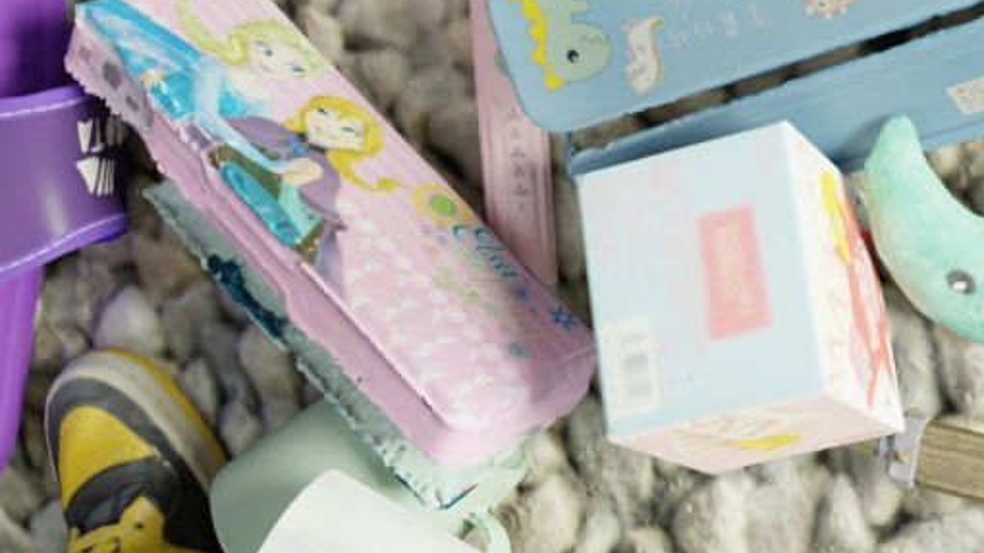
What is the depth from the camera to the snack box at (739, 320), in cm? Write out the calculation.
Edge pixels: (697, 143), (765, 462)
Real size parallel to the image plane ~ 11.2 cm
Size in pixels = sqrt((765 - 697)**2 + (462 - 143)**2) = 326 px
Focal length ~ 1770 px
Distance from the camera = focal length * real size / size in pixels = 1770 * 11.2 / 326 = 60.8 cm
